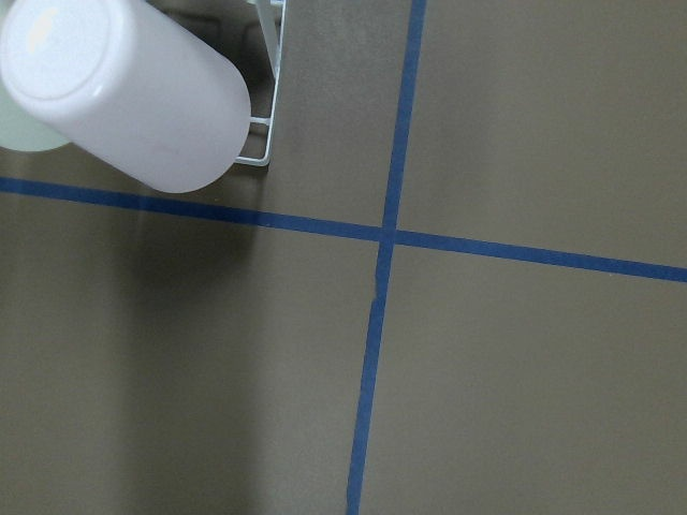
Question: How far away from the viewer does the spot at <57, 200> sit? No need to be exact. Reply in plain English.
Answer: Maybe 33 cm.

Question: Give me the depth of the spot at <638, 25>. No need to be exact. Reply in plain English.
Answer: Roughly 35 cm.

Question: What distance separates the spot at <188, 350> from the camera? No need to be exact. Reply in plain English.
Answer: Depth: 33 cm.

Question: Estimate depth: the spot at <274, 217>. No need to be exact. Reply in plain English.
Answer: 34 cm, roughly.

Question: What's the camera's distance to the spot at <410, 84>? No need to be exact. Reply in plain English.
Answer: Somewhere near 34 cm.

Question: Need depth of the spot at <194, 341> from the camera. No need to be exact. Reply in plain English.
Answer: I'd estimate 33 cm.

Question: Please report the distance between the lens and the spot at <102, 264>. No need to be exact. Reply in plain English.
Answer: Around 33 cm.

